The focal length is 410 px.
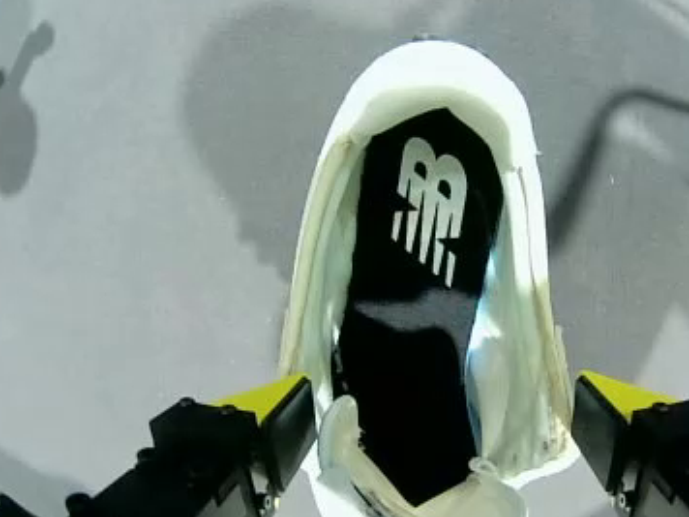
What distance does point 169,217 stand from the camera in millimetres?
229

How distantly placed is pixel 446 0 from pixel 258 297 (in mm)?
196

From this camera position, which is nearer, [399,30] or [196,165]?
[399,30]

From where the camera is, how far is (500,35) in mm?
190

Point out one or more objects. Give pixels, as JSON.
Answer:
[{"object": "black insole", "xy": [415, 293]}]

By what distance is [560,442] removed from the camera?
4.10 inches

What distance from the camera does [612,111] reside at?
188 mm

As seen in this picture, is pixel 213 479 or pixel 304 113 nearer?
pixel 213 479

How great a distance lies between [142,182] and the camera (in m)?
0.229

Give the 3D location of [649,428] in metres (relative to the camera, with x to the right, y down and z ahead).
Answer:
(0.057, 0.036, 0.059)

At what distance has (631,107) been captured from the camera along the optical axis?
185 mm

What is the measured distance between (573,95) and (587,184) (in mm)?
52

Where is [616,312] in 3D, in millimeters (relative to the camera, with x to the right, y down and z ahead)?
(160, 36, 205)

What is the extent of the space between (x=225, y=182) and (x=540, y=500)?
0.292m

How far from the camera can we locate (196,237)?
0.749ft

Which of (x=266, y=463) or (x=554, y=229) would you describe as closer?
(x=266, y=463)

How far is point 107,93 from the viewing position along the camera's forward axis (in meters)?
0.224

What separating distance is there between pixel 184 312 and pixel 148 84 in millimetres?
140
